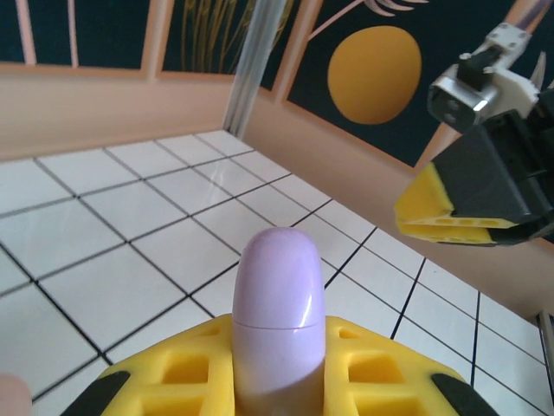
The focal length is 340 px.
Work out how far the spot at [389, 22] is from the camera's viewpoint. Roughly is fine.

24in

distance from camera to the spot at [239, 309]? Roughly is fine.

3in

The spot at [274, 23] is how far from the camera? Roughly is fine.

28in

